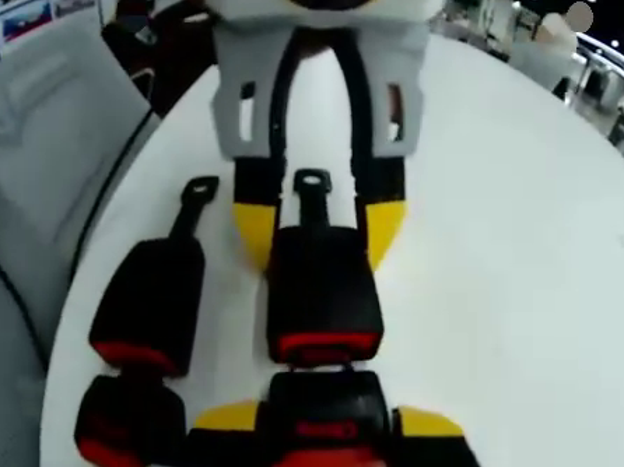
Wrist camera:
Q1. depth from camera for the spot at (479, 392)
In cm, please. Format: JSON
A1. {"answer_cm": 12.4}

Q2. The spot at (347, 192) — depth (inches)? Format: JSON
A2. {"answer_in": 8.9}

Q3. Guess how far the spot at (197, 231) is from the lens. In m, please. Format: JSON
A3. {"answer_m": 0.194}

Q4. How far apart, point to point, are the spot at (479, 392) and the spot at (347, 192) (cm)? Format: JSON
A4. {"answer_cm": 16.7}

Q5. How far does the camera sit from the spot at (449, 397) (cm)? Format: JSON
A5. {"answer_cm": 12.3}

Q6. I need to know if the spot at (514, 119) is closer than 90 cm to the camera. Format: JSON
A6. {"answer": true}

